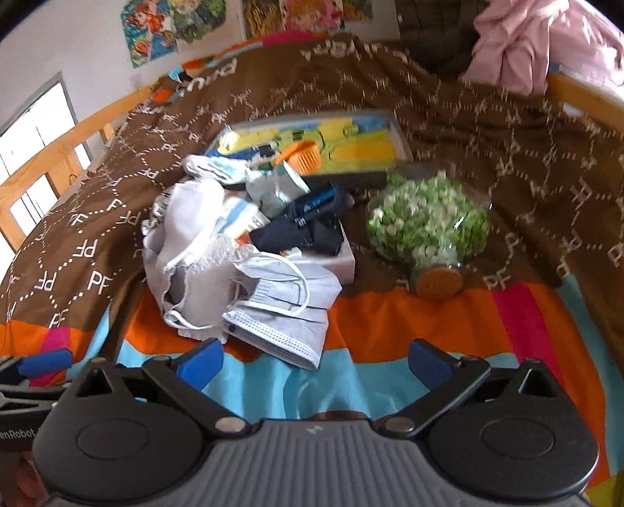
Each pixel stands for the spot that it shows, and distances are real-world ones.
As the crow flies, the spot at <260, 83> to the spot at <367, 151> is thirty-eight centimetres.
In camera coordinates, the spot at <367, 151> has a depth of forty-seven centimetres.
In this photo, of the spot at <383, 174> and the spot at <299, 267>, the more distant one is the spot at <383, 174>.
